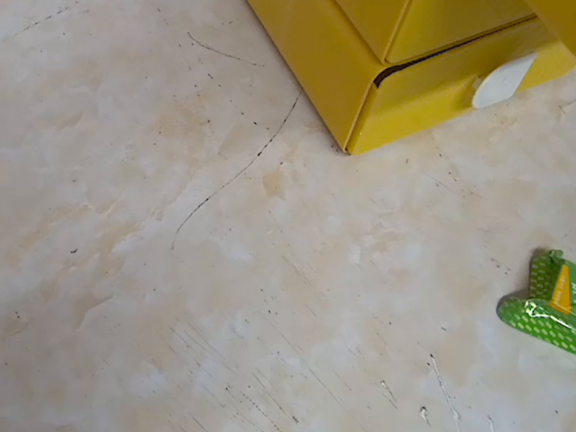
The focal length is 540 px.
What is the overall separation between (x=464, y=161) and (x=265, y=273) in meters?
0.156

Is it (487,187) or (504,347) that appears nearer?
(504,347)

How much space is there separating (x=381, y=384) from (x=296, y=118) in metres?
0.171

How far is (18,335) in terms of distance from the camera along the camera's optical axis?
0.898 ft

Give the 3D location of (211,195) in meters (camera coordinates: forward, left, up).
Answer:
(0.340, 0.051, 0.012)

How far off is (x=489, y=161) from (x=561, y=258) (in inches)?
2.96

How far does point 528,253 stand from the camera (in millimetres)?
364

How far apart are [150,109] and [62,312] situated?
14.7cm

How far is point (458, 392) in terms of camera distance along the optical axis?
31.2cm

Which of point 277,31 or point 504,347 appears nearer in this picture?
point 504,347

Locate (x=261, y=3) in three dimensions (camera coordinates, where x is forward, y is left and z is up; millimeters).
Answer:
(395, 22, 142)

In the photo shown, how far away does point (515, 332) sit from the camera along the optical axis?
1.104ft

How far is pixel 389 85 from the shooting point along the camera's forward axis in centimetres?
32.0

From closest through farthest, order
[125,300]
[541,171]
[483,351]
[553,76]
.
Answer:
1. [125,300]
2. [483,351]
3. [541,171]
4. [553,76]

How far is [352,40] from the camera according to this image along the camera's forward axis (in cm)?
31.9

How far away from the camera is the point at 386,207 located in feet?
1.184

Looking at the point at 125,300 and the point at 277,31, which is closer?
the point at 125,300

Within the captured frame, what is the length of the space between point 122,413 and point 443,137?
0.268 meters

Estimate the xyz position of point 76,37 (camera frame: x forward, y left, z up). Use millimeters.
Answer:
(382, 159, 125)

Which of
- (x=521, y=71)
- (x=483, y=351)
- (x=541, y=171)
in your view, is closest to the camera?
(x=483, y=351)

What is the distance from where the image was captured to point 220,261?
32.0 cm

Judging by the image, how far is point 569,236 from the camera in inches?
14.80

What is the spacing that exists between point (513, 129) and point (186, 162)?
0.223m
